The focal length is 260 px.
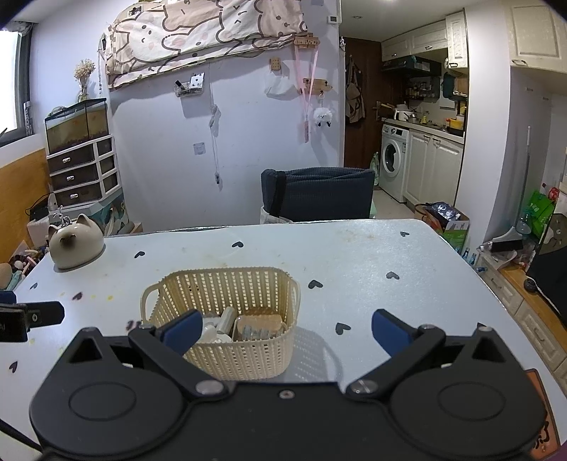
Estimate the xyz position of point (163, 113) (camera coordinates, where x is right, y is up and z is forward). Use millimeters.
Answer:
(-594, 629, 1031)

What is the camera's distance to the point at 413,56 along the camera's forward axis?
1.96 m

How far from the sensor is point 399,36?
201.1 centimetres

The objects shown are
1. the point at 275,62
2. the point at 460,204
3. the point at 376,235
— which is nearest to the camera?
the point at 376,235

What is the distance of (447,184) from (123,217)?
228.7 centimetres

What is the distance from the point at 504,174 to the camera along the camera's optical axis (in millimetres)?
1191

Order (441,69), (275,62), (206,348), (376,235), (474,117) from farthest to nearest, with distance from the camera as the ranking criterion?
1. (441,69)
2. (474,117)
3. (275,62)
4. (376,235)
5. (206,348)

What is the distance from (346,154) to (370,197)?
2.47 metres

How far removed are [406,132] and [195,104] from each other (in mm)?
2162

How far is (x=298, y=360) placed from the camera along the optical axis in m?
0.35

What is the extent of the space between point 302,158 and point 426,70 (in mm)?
2194

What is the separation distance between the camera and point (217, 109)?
3.463ft

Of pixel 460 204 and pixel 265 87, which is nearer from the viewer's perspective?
pixel 265 87

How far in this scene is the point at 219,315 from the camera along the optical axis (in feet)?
1.32

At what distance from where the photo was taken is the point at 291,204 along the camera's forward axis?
84.3 cm

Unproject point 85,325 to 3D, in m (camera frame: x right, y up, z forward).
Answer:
(-0.391, -0.151, 0.378)

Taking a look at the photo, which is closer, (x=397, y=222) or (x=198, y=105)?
(x=397, y=222)

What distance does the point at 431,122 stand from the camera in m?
2.34

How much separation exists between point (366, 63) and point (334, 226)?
3036 millimetres

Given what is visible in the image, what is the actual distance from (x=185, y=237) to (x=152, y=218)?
80.0 cm

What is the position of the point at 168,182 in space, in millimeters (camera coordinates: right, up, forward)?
(-607, 322, 1212)

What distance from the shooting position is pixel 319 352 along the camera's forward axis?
35.7cm

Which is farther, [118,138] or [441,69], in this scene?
[441,69]
